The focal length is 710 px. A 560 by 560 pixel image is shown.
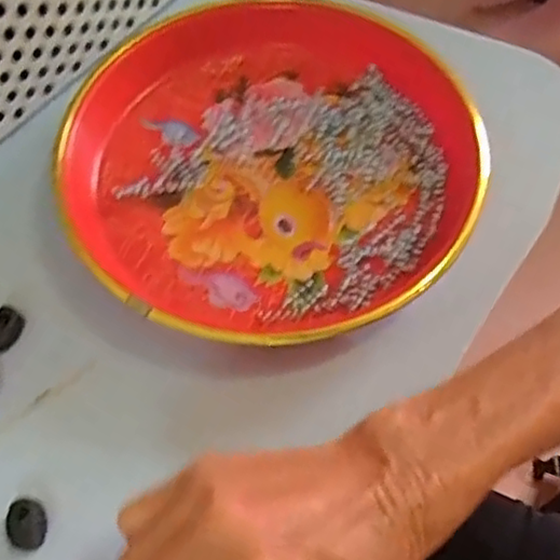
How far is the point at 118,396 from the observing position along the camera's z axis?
34.4 centimetres

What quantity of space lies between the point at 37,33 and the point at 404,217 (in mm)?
213

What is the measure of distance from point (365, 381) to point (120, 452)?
0.12 meters

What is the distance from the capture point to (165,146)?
0.41 metres

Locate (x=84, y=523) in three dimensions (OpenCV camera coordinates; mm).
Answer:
(-86, 107, 310)

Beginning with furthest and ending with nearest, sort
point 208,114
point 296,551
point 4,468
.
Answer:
point 208,114 → point 4,468 → point 296,551

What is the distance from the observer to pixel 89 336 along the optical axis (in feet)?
1.18

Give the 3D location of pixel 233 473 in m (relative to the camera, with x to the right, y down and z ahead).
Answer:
(-0.016, 0.067, 0.245)

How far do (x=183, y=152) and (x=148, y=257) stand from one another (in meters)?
0.07

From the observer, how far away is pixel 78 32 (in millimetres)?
405

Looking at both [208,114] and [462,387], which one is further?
[208,114]

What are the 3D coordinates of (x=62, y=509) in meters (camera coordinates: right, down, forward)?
(-0.096, 0.101, 0.313)

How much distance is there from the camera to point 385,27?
1.362 ft

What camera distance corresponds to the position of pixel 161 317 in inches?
13.03

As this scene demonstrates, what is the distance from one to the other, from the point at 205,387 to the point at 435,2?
1467 millimetres

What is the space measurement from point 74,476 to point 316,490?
0.436 ft

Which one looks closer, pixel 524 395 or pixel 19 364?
pixel 524 395

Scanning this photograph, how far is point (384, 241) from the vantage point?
368mm

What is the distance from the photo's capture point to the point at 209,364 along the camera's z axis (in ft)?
1.15

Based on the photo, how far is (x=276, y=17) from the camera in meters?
0.43

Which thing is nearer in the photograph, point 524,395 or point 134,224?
point 524,395

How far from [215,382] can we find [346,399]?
0.07 meters

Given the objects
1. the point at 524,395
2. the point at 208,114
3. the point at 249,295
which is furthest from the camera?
the point at 208,114
